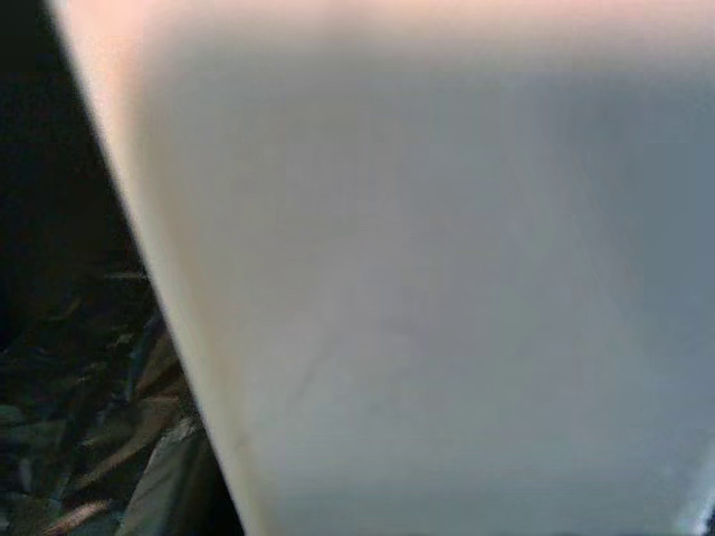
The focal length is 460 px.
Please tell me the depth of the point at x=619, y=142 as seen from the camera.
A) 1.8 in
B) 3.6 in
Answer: A
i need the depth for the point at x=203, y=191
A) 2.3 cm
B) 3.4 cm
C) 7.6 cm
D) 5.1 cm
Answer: D
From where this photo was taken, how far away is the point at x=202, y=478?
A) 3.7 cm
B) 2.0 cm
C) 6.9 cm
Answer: C
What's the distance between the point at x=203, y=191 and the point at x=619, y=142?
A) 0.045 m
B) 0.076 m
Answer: A
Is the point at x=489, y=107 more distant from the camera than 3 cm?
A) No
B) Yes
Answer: B
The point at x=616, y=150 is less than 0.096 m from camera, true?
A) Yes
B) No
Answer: A
